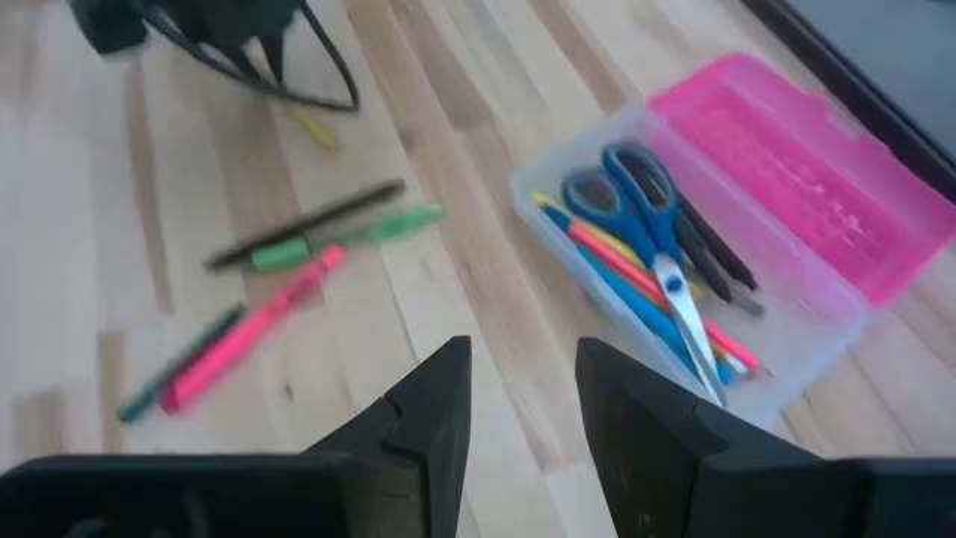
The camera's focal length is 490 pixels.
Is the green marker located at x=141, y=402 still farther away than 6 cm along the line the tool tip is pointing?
Yes
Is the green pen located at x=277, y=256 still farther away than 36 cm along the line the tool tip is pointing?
No
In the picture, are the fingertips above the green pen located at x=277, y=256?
No
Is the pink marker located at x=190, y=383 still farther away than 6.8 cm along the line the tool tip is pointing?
Yes
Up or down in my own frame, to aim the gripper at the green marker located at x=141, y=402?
down
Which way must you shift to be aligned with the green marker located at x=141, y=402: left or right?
left
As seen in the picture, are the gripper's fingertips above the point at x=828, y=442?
Yes
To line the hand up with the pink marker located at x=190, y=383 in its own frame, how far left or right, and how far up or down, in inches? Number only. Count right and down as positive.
(-7.0, 4.0)
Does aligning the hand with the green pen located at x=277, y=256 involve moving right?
No
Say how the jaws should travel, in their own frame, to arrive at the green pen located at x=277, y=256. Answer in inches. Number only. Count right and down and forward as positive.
(-5.7, 1.8, 8.1)
